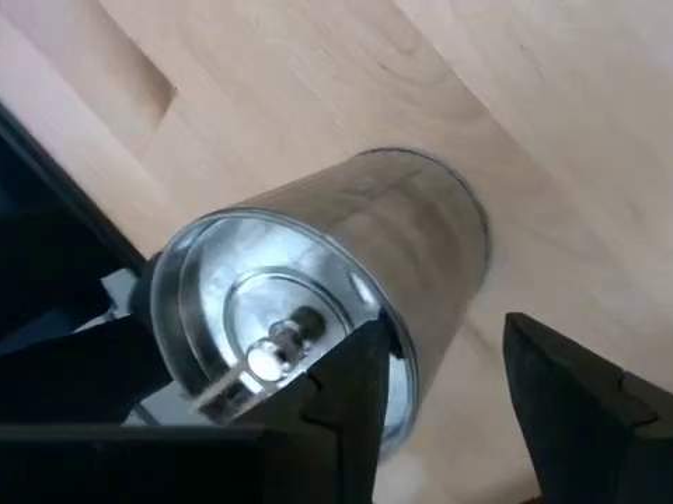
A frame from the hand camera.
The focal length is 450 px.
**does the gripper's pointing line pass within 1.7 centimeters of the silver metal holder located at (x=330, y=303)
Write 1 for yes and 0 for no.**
0

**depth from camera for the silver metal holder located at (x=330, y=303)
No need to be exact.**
11 centimeters

